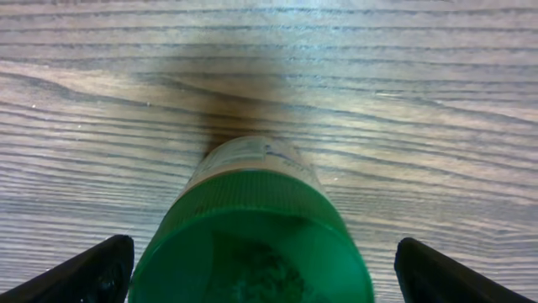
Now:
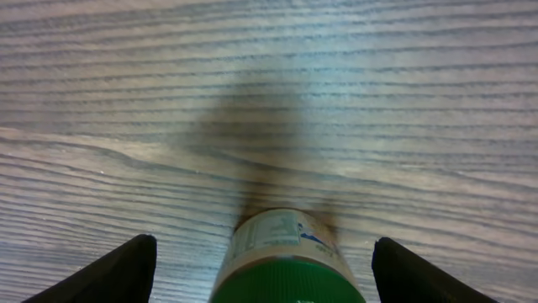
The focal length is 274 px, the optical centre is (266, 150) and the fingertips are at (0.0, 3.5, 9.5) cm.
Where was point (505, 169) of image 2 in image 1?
[486, 97]
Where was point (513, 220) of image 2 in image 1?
[488, 152]
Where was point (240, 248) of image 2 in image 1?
[197, 173]
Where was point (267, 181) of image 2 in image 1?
[230, 113]
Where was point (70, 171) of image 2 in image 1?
out of view
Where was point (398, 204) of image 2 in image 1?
[371, 137]
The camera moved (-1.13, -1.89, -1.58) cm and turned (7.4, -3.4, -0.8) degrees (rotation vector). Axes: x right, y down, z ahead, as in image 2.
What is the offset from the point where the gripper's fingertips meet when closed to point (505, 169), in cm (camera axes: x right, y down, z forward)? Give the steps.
In image 1: (486, 97)
Lens distortion: small
Corrected for the turn = (486, 97) rotated by (-7.4, 3.4, 0.8) degrees = (511, 135)
Parallax in y = 135 − 169 = -34 px
Pixels from centre = 135 − 150 = -15 px
Depth = (focal length × move down − pixels from centre × move ahead) / parallax = (274 × (-1.89) − (-15) × (-1.58)) / (-34) = (-517.86 − 23.7) / (-34) = -541.56 / (-34) = 15.9 cm
Right of the camera ≈ 14.1 cm
Down from the camera ≈ 1.1 cm
From the fingertips = (right, down, depth) − fingertips = (14.1, 1.1, 15.9) − (0.0, 3.5, 9.5) = (14.1, -2.4, 6.4) cm
If I closed now, would that point be between the fingertips? no
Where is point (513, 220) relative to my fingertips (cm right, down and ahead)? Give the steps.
In image 1: (488, 152)
Lens distortion: small
Corrected for the turn = (488, 152) rotated by (-7.4, 3.4, 0.8) degrees = (519, 192)
Parallax in y = 192 − 220 = -28 px
Pixels from centre = 192 − 150 = 42 px
Depth = (focal length × move down − pixels from centre × move ahead) / parallax = (274 × (-1.89) − 42 × (-1.58)) / (-28) = (-517.86 − (-66.36)) / (-28) = -451.5 / (-28) = 16.1 cm
Right of the camera ≈ 14.7 cm
Down from the camera ≈ 4.1 cm
From the fingertips = (right, down, depth) − fingertips = (14.7, 4.1, 16.1) − (0.0, 3.5, 9.5) = (14.7, 0.6, 6.6) cm
If I closed now, would that point be between the fingertips? no
